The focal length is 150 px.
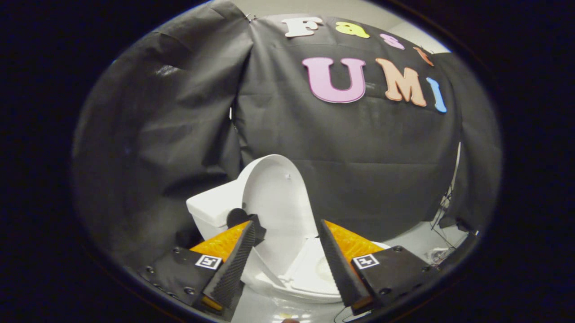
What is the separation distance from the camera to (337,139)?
0.639 metres

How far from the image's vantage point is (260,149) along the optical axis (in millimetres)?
698

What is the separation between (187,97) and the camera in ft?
1.209

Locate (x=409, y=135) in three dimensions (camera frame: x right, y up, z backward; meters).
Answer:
(0.608, 0.191, -0.565)

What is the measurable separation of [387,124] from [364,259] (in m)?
0.731

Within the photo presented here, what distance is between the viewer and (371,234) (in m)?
0.725

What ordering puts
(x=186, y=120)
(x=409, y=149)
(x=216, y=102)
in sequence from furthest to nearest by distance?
(x=409, y=149) > (x=216, y=102) > (x=186, y=120)

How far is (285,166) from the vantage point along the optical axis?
448 millimetres

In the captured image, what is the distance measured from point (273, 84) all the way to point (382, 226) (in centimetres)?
109.8

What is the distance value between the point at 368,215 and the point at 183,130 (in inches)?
37.85

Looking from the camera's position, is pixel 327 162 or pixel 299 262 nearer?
pixel 299 262

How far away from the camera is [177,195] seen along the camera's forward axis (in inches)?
13.60

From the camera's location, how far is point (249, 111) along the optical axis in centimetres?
65.5

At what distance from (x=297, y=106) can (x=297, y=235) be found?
2.045 ft

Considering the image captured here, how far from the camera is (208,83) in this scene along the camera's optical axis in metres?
0.425

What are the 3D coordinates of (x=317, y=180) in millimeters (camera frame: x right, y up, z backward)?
(125, -73, -700)

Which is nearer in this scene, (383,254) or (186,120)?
(383,254)
